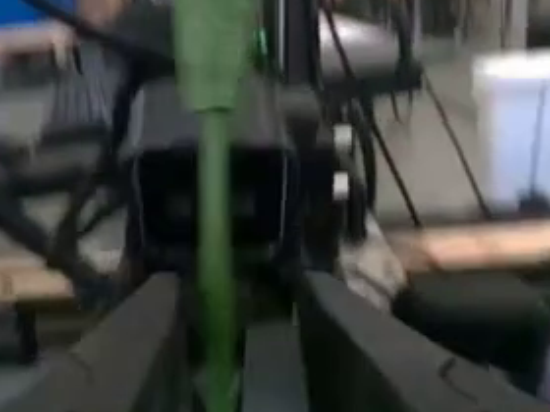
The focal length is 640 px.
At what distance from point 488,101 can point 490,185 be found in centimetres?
43.0

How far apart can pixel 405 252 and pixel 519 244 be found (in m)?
0.107

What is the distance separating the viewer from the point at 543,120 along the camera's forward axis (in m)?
3.101

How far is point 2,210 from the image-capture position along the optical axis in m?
0.480

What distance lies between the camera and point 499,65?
3172mm

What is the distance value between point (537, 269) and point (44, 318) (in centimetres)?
43.8

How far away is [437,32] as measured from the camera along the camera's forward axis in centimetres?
463.0

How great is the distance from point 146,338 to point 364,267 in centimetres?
53.4

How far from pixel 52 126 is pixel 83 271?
0.502m

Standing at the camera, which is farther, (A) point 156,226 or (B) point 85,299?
(B) point 85,299

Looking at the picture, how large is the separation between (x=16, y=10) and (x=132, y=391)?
82.59 inches

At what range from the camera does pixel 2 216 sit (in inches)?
18.92

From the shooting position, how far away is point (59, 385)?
0.065 meters

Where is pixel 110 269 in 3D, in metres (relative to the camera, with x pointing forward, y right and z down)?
(0.516, -0.137, 0.053)

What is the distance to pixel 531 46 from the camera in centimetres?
469.9

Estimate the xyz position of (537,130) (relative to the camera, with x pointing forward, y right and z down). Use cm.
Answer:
(312.4, 119.3, -35.2)

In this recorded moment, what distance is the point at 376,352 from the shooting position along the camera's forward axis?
84 millimetres

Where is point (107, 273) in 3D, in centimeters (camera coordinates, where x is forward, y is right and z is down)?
(51.4, -14.0, 5.6)

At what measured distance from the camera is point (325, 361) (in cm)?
10.1
